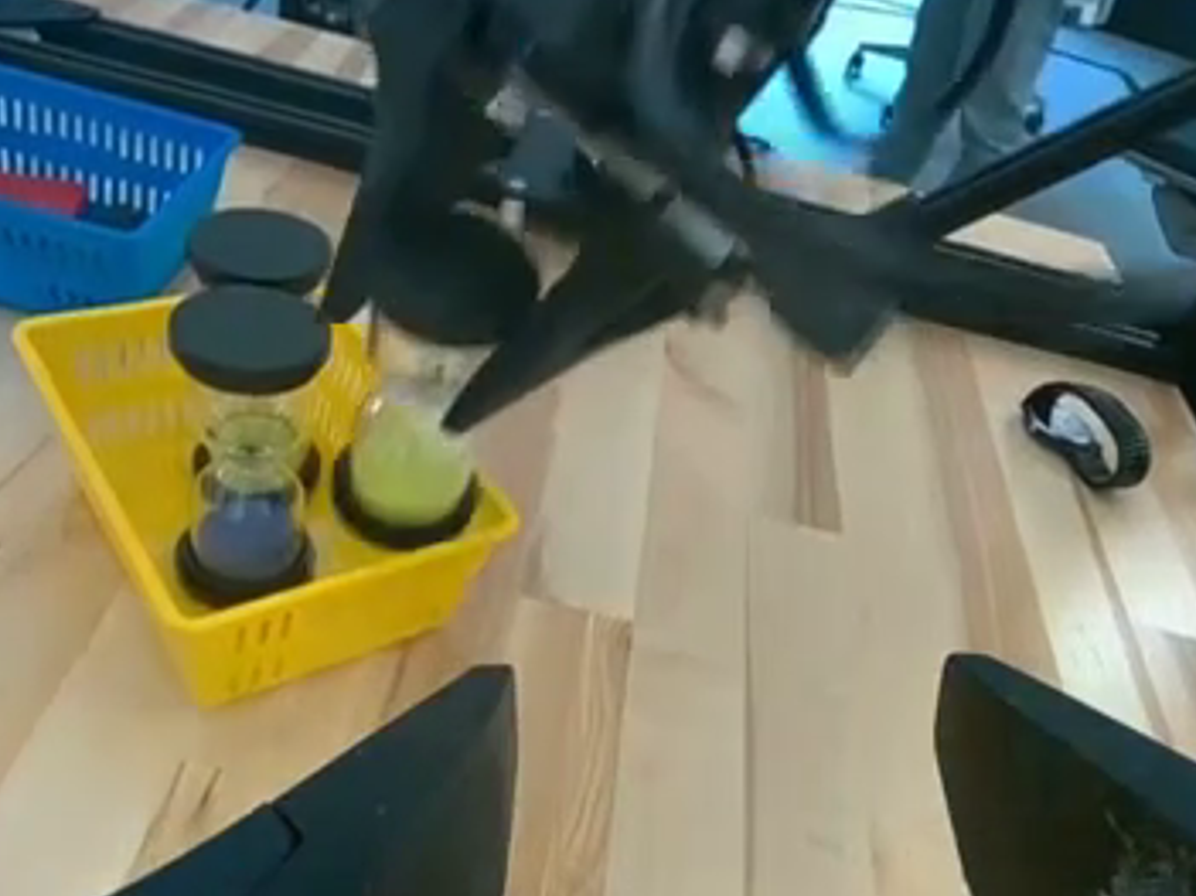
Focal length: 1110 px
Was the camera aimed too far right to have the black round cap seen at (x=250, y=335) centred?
yes

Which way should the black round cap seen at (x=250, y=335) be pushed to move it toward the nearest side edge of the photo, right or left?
left

